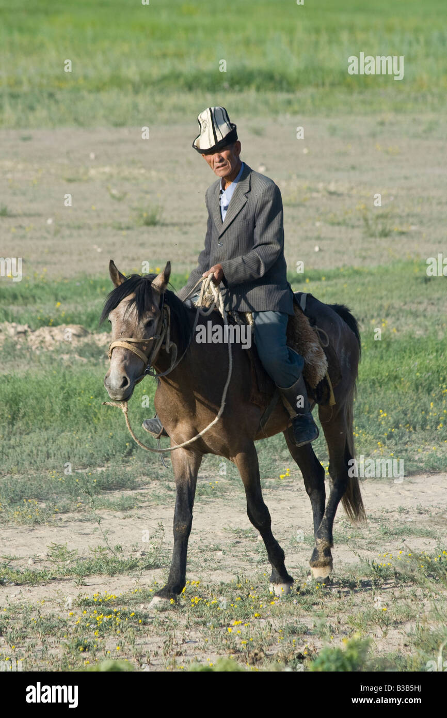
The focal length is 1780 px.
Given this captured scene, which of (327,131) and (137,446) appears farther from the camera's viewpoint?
(327,131)

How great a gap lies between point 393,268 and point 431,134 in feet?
75.2

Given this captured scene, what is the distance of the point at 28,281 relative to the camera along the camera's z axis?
103ft

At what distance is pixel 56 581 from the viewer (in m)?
12.6

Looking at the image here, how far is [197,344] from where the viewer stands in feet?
37.0

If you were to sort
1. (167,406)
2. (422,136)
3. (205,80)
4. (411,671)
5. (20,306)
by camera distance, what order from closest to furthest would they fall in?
1. (411,671)
2. (167,406)
3. (20,306)
4. (422,136)
5. (205,80)

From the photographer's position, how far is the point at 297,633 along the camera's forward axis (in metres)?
10.8

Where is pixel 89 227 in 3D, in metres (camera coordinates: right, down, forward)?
(-2.98, -2.93, 39.66)

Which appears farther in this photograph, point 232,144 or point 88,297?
point 88,297

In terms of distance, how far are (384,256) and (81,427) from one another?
1690 cm

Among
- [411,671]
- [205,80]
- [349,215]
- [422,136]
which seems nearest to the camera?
[411,671]

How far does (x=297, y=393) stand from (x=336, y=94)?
5309 cm

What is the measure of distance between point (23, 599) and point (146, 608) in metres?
0.93

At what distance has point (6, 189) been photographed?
4441cm

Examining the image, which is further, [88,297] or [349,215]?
[349,215]

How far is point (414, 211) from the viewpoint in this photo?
136 feet

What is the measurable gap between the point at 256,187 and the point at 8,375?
10.5m

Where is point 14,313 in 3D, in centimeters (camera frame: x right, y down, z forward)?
(-323, -71, 2753)

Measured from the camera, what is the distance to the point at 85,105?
59.5m

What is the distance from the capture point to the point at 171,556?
13539 millimetres

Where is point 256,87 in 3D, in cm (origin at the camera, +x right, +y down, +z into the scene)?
(122, -997, 6556)

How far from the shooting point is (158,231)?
3894cm

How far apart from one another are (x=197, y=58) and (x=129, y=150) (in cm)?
2764
